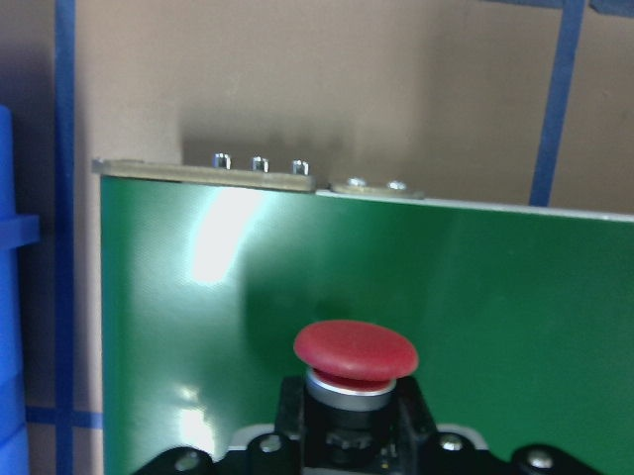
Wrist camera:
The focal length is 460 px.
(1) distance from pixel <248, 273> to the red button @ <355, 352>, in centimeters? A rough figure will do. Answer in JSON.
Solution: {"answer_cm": 5}
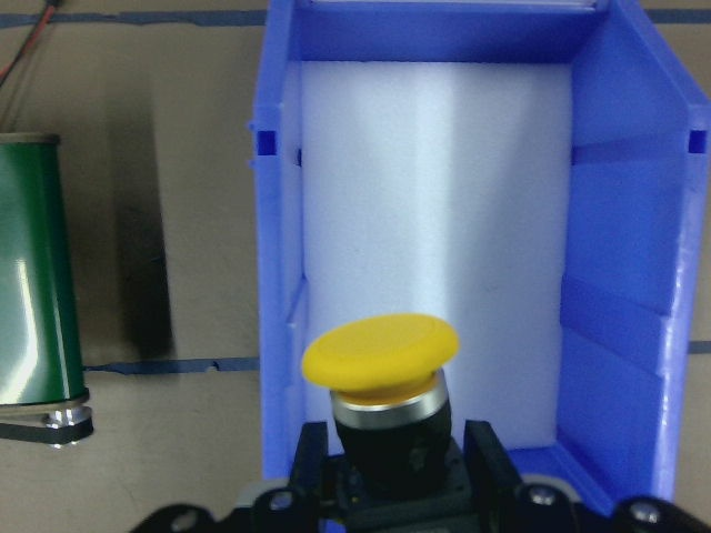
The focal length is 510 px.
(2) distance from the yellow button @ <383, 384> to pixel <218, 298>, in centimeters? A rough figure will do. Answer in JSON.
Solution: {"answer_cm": 27}
